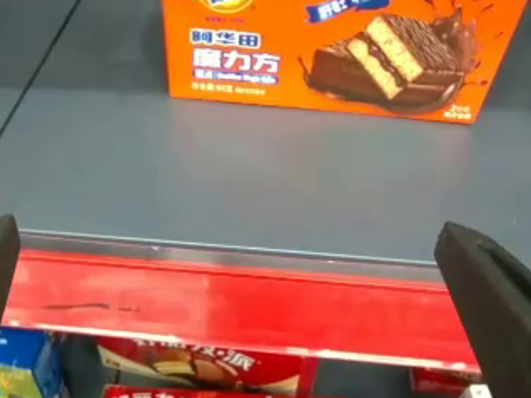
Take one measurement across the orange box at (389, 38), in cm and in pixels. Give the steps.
Real size ≈ 17.1 cm
Endpoints: (166, 38), (510, 38)
Apparent size = 510 - 166 = 344 px
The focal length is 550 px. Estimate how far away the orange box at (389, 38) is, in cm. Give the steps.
Distance from the camera = focal length · real size / apparent size = 550 · 17.1 / 344 = 27.3 cm
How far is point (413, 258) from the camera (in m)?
0.237
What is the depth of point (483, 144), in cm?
28.8
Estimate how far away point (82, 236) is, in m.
0.253
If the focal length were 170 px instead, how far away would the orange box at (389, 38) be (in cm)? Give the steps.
Distance from the camera = focal length · real size / apparent size = 170 · 17.1 / 344 = 8.5 cm
